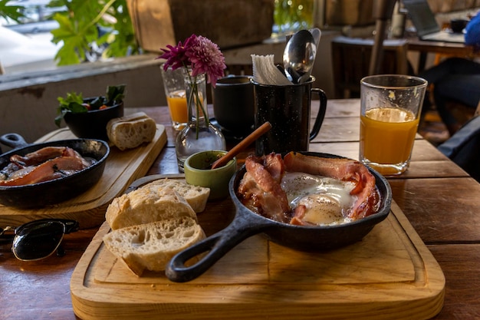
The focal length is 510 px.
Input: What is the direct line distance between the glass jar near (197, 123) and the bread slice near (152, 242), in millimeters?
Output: ~217 millimeters
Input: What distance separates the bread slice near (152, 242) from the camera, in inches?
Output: Estimated at 18.4 inches.
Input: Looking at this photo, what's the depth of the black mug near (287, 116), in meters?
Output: The camera is 0.616 meters from the black mug near (287, 116).
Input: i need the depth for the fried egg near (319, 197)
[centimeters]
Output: It's 49.2 centimeters away.
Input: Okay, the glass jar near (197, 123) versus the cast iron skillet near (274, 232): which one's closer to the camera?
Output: The cast iron skillet is nearer the lens.
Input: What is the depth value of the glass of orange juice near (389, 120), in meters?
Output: I'd say 0.632 meters.
